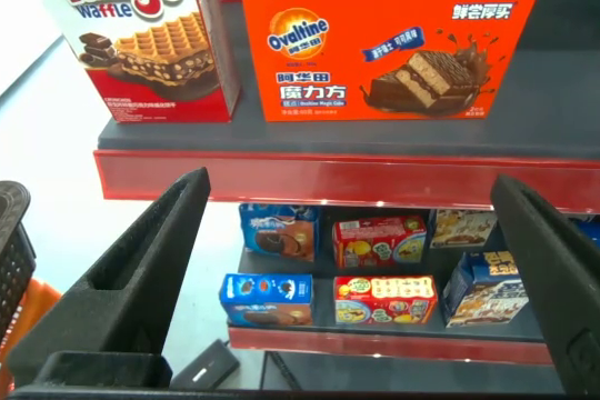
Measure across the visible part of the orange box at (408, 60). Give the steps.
True span ≈ 16.8 cm
Edges: (255, 60), (509, 60)
Span in pixels = 509 - 255 = 254 px
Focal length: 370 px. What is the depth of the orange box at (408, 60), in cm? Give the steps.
Depth = focal length * true span / span in pixels = 370 * 16.8 / 254 = 24.5 cm
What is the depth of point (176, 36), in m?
0.236
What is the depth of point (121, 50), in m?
0.248
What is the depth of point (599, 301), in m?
0.077
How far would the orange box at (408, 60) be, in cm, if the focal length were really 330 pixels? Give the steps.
Depth = focal length * true span / span in pixels = 330 * 16.8 / 254 = 21.8 cm
